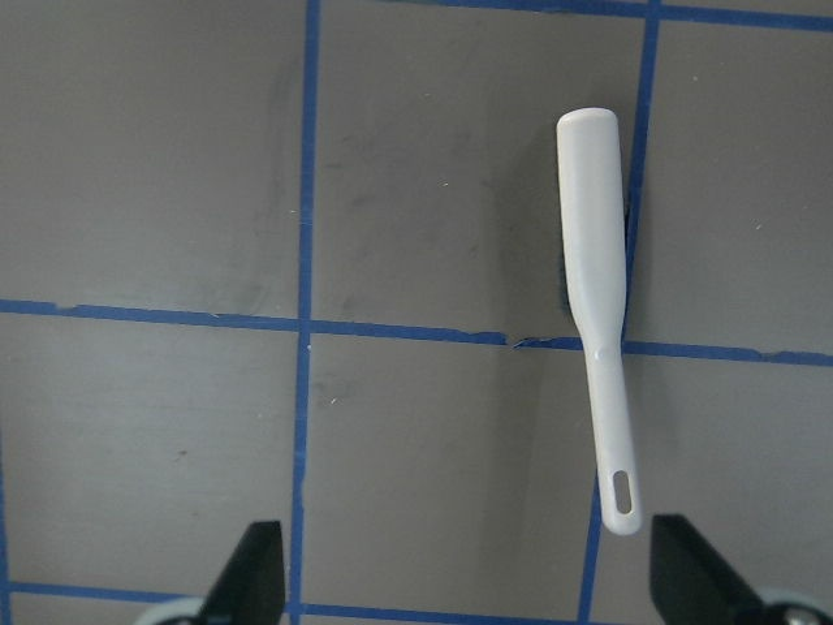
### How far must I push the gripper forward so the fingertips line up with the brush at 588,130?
about 0.239 meters

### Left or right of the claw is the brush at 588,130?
right

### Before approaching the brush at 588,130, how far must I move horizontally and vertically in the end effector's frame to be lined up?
0.093 meters to the right; 0.150 meters up

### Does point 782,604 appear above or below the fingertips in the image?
below

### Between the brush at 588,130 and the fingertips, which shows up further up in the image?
the brush at 588,130

